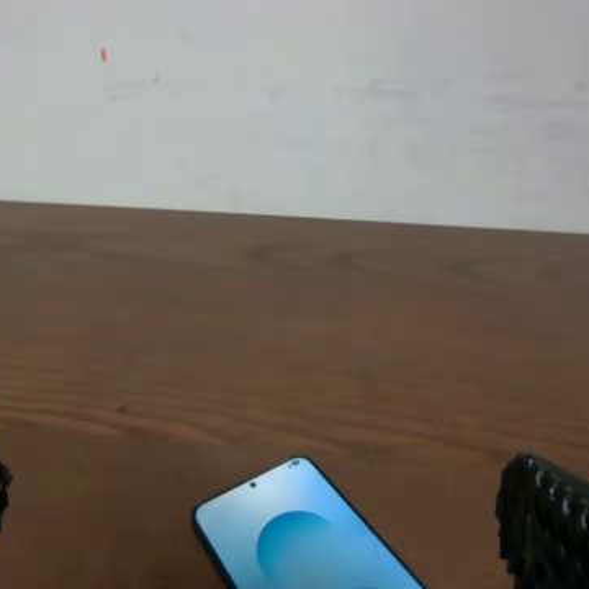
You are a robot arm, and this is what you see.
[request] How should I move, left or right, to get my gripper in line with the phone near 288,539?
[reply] The lateral correction needed for the phone near 288,539 is to the right.
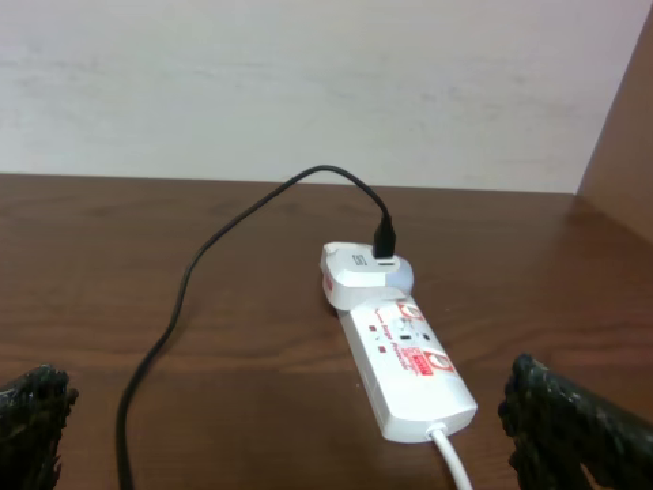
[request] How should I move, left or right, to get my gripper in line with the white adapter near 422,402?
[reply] The lateral correction needed for the white adapter near 422,402 is to the right.
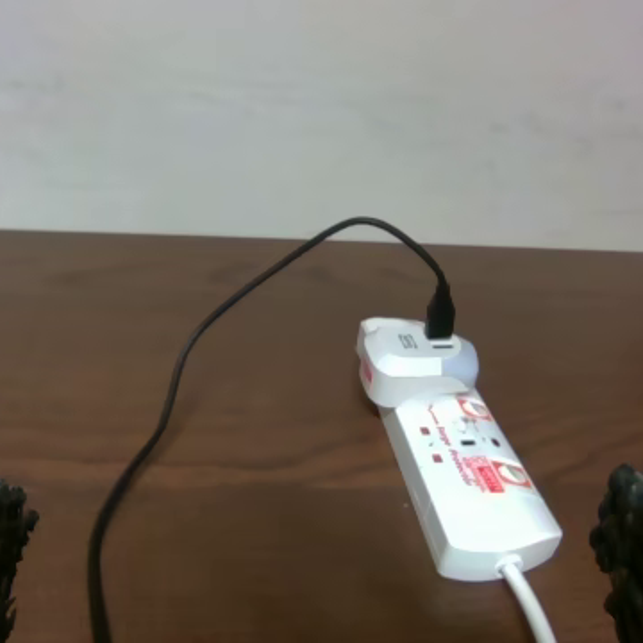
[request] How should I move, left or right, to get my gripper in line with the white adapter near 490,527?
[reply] The lateral correction needed for the white adapter near 490,527 is to the right.
